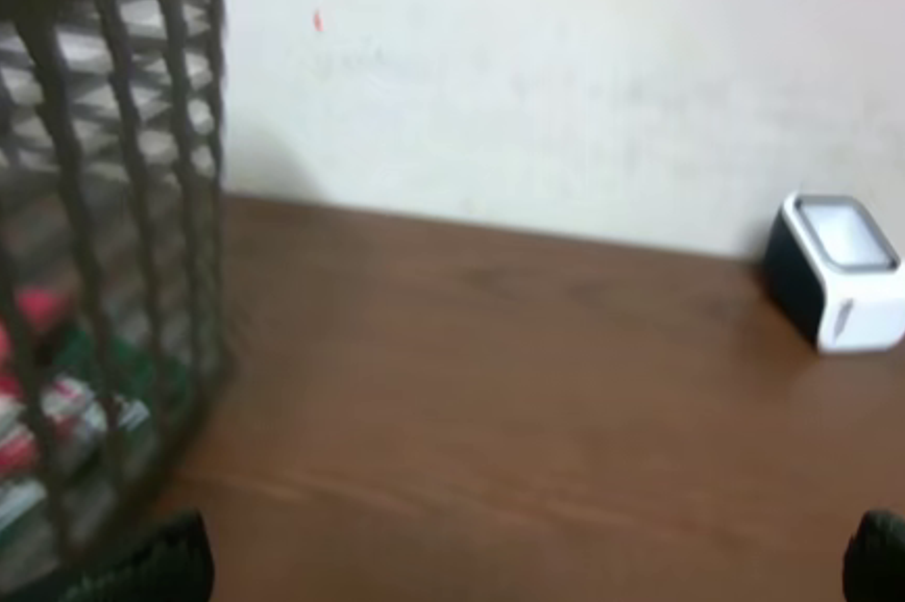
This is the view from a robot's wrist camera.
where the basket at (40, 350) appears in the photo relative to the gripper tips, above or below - above
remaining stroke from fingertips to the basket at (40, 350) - 12 cm
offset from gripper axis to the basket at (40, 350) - left: 16 cm, down: 4 cm
